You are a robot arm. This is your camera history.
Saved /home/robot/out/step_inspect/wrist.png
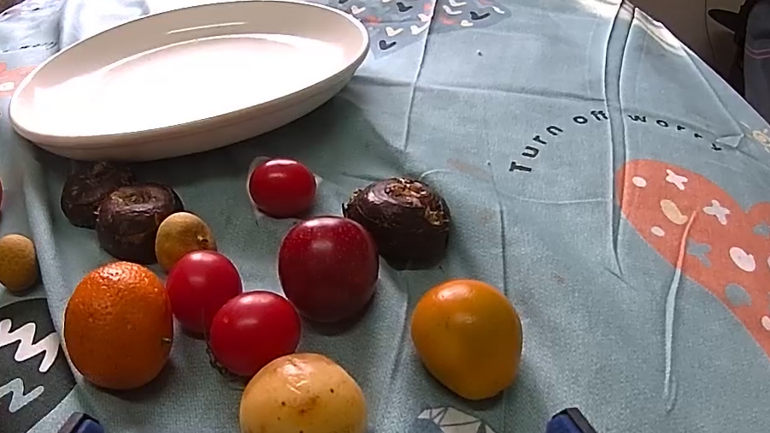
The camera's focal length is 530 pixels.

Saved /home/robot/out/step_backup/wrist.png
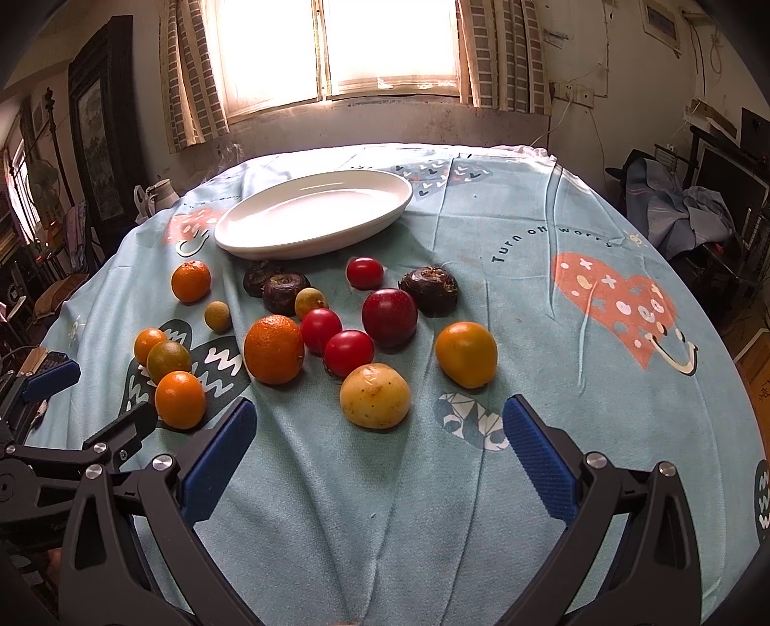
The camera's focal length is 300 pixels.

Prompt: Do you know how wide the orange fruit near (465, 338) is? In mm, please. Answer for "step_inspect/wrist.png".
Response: 36 millimeters

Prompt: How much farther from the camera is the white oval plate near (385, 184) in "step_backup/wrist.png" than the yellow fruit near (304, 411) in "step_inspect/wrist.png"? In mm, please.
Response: 254 millimeters

